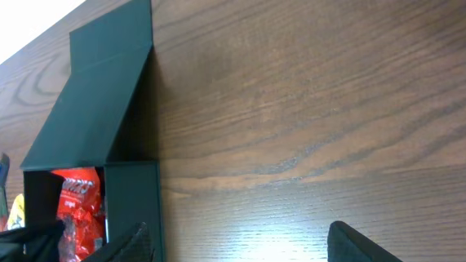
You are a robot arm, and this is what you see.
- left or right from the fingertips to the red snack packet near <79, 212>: left
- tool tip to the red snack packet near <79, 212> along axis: 19.5 centimeters
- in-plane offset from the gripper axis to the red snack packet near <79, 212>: 20.0 centimeters left and 14.5 centimeters down
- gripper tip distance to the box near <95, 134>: 29.6 centimeters
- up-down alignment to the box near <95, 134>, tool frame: 5.2 centimeters down
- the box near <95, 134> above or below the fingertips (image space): above
